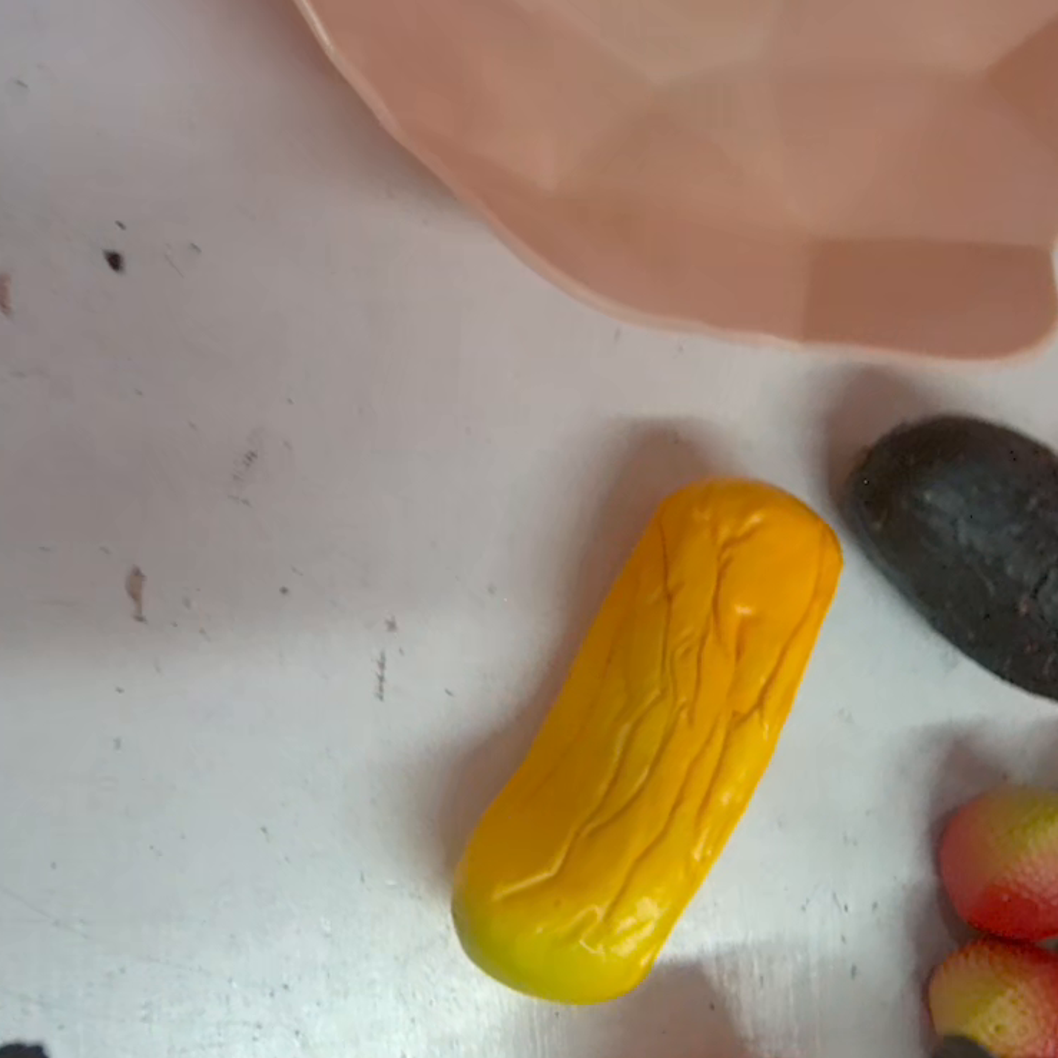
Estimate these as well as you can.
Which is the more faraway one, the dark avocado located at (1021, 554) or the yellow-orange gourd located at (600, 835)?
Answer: the dark avocado
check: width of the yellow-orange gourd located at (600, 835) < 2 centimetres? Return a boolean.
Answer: false
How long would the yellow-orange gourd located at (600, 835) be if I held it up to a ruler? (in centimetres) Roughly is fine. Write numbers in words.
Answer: eleven centimetres
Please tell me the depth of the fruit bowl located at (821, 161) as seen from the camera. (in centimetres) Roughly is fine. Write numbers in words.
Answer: twenty-four centimetres
